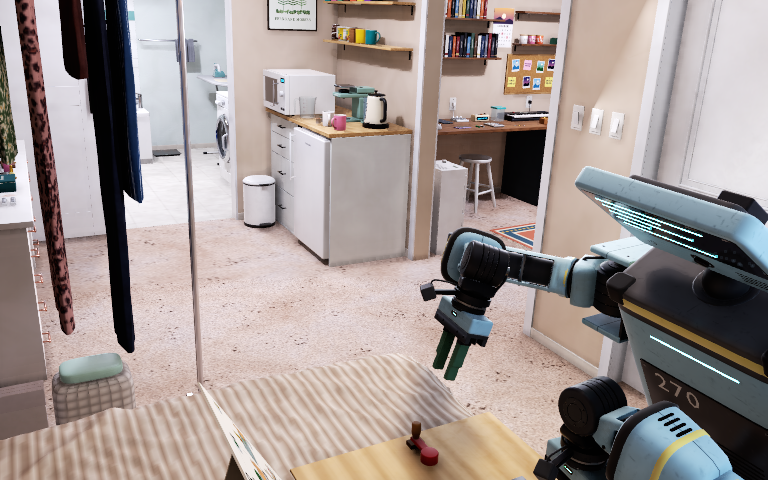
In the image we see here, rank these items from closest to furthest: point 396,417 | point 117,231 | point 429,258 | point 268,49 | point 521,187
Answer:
point 396,417
point 117,231
point 429,258
point 268,49
point 521,187

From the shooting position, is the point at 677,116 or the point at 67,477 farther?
the point at 677,116

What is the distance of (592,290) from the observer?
134.8 cm

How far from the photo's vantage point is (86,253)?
452.0 cm

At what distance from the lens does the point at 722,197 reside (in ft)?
3.40

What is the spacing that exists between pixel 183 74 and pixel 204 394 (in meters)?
1.57

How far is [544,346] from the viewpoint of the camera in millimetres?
3495

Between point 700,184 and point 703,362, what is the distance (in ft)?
5.94

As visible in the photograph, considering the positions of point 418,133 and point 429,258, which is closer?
point 418,133

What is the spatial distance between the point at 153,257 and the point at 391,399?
3451 millimetres

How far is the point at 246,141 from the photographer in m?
5.21

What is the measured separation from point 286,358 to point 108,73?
1.71 meters

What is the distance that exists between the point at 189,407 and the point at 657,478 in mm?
925

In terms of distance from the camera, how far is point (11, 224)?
272.4 centimetres

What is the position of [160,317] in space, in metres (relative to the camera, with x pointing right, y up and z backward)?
(-1.225, -0.425, -3.638)

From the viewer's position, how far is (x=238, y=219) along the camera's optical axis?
211.15 inches

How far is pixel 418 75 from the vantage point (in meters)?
4.27

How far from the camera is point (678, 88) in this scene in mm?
2705

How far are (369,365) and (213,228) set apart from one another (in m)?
3.81

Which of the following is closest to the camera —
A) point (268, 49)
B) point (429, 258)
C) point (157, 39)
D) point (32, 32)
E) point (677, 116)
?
point (32, 32)

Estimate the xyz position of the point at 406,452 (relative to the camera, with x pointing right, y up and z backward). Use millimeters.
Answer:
(42, -397, -1241)

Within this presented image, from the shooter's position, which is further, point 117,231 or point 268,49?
point 268,49

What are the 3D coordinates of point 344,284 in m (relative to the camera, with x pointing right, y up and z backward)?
(-0.249, -0.281, -4.185)
